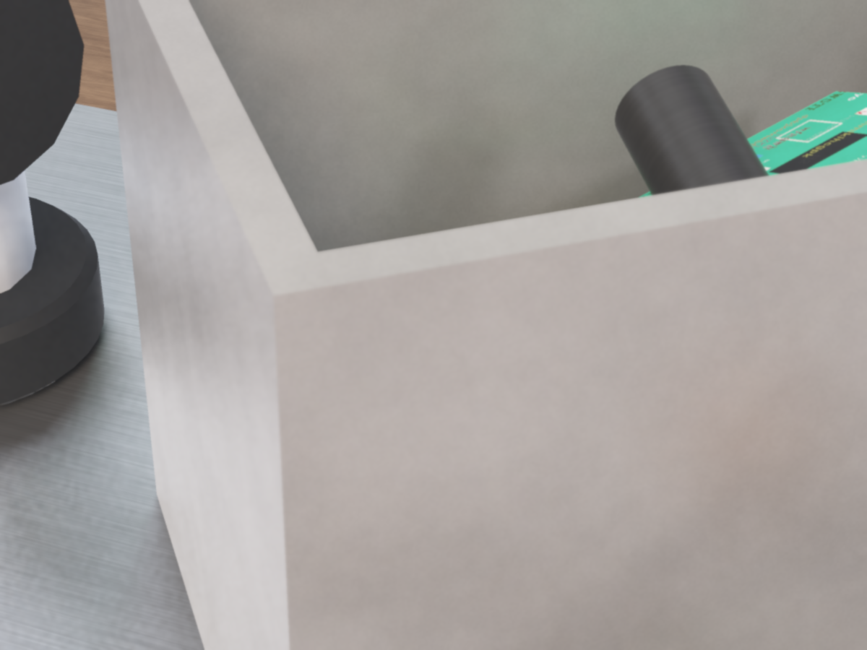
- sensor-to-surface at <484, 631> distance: 0.39 meters
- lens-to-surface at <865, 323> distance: 0.37 meters
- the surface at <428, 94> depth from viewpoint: 0.52 meters
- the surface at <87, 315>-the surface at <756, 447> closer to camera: The surface at <756, 447>
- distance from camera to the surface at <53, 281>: 0.64 meters
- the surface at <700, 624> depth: 0.41 meters
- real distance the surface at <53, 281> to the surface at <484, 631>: 0.31 meters
